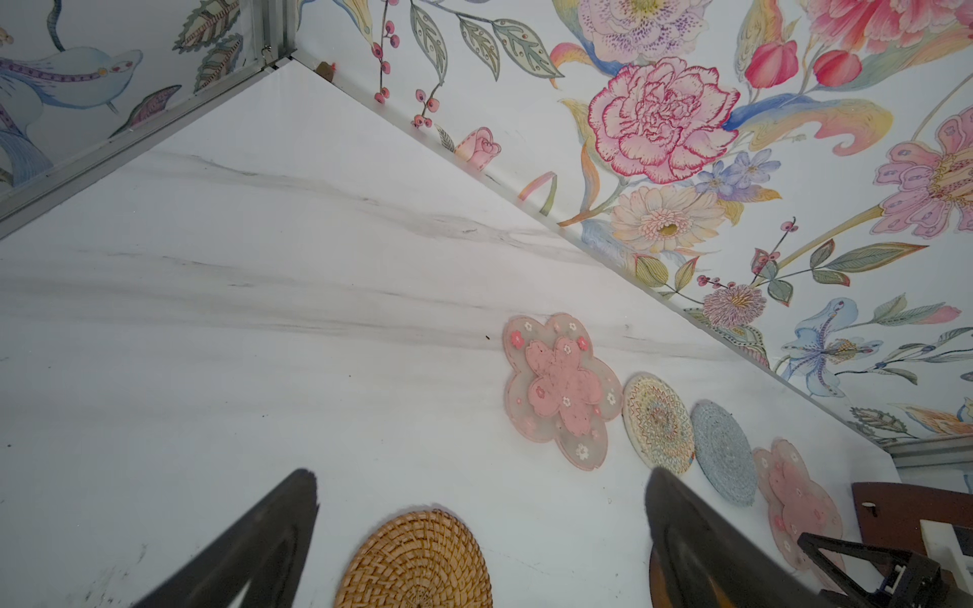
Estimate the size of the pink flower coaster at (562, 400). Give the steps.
Physical size ≈ 14.5 cm
Opposite edges: (561, 313), (565, 456)
Size in the image = √((565 - 561)² + (456 - 313)²) = 143 px
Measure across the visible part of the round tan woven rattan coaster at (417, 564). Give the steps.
Physical size ≈ 9.1 cm
Opposite edges: (352, 559), (483, 559)
Size in the image = 483 - 352 = 131 px
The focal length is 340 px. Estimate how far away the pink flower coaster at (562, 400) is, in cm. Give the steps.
Depth = focal length × physical size / size in the image = 340 × 14.5 / 143 = 34.5 cm
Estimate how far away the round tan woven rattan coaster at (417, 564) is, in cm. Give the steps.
Depth = focal length × physical size / size in the image = 340 × 9.1 / 131 = 23.6 cm
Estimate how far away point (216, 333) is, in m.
0.245
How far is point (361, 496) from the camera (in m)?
0.239
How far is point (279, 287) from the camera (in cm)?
27.9
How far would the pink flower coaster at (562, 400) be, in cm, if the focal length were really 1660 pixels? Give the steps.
Depth = focal length × physical size / size in the image = 1660 × 14.5 / 143 = 168.3 cm
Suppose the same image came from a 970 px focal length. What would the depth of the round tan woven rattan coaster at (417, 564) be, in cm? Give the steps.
Depth = focal length × physical size / size in the image = 970 × 9.1 / 131 = 67.4 cm
